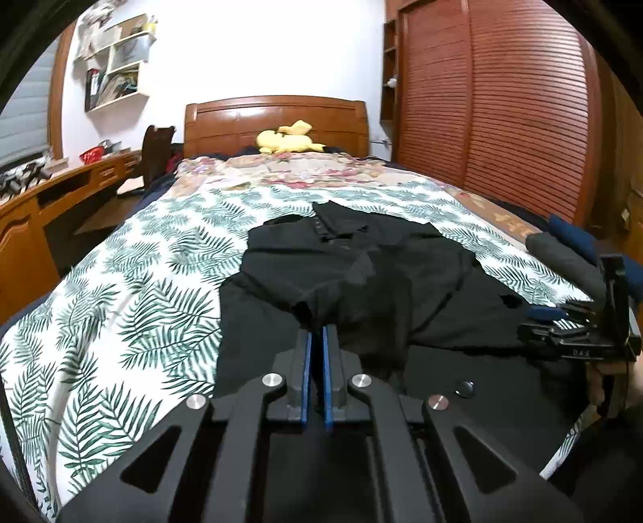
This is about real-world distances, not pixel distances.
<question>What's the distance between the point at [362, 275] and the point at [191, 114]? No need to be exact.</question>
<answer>197cm</answer>
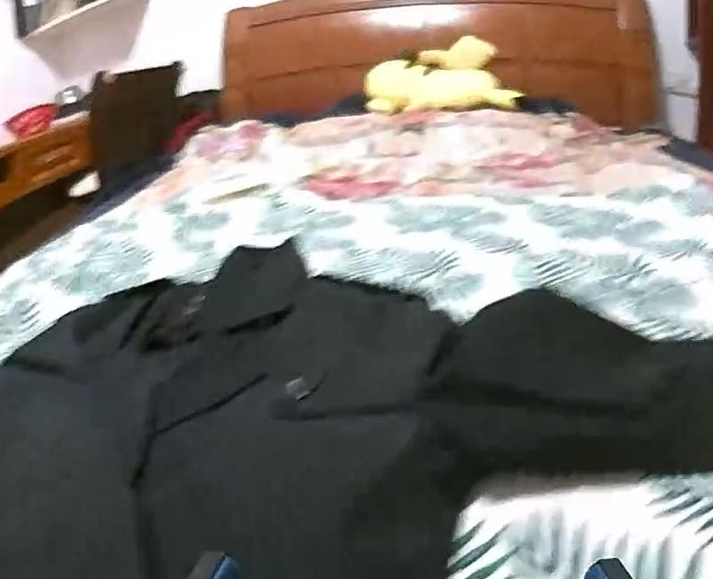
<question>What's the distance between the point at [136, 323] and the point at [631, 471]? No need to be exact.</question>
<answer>43cm</answer>
